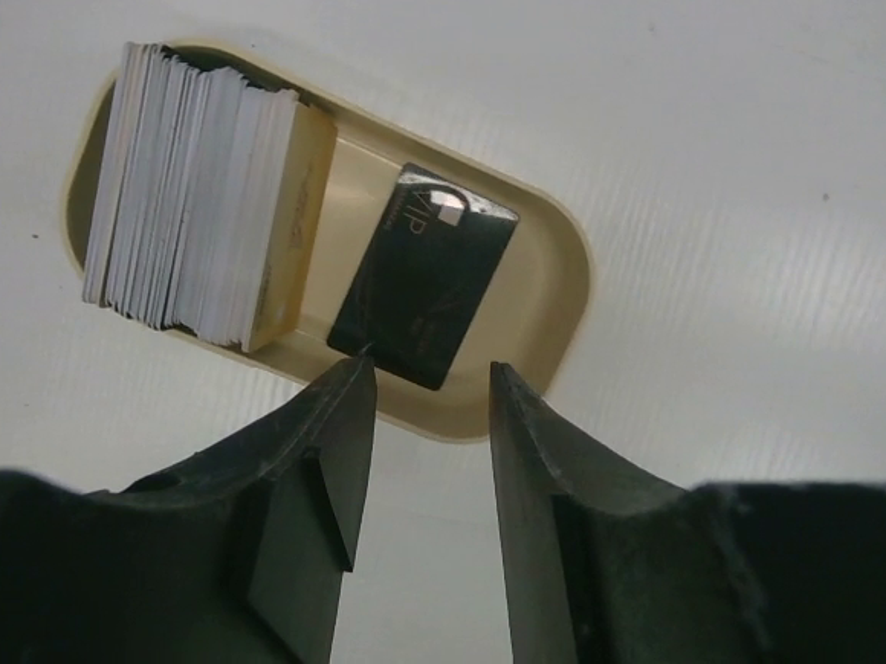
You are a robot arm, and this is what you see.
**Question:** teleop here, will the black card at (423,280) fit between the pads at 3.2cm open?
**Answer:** nope

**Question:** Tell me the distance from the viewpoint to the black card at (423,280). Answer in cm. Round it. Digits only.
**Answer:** 26

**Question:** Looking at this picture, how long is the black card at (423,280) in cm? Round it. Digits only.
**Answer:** 9

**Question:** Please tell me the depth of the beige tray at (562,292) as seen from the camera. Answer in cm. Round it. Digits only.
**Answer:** 26

